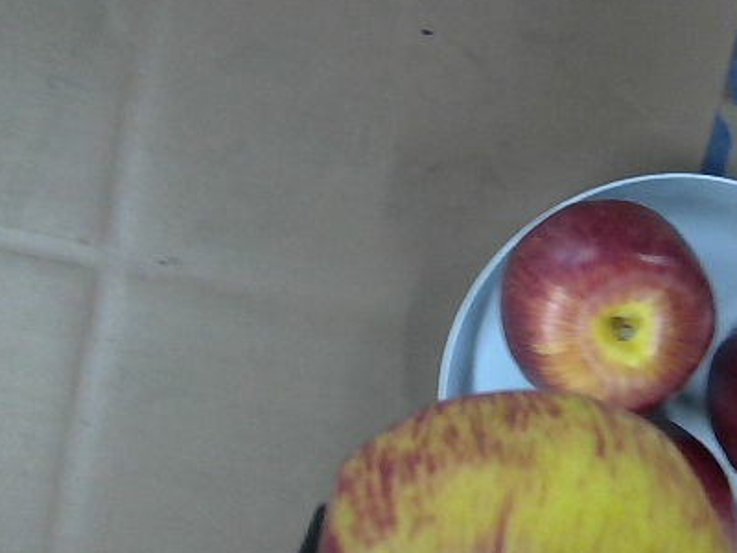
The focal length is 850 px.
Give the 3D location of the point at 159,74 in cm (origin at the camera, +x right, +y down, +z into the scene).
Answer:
(-8.3, -8.1, 34.4)

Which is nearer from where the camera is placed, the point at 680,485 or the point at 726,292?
the point at 680,485

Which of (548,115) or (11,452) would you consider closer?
(548,115)

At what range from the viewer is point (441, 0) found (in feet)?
1.079

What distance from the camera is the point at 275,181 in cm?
34.9

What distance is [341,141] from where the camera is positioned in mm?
343

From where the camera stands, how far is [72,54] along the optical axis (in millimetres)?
345

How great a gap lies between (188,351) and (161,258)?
0.132ft

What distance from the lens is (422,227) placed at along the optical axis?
0.347 metres

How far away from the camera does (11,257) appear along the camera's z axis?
0.365 metres

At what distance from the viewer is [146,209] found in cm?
35.6

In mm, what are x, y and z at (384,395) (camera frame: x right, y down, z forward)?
(7, 50, 363)

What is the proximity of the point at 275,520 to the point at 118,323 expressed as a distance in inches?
4.24

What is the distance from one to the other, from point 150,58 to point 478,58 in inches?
5.13

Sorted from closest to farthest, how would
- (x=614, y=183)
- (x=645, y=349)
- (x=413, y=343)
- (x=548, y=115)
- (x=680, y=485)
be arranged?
(x=680, y=485) < (x=645, y=349) < (x=614, y=183) < (x=548, y=115) < (x=413, y=343)

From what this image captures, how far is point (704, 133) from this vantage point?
1.084 feet

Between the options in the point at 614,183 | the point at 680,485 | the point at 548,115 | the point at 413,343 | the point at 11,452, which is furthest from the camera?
the point at 11,452

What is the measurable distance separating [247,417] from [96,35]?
167 mm

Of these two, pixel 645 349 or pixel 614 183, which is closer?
pixel 645 349

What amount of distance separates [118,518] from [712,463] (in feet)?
0.815

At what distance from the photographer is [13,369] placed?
0.375 m

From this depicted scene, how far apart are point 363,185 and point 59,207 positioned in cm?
12.4

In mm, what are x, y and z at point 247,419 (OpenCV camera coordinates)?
(-51, 60, 371)
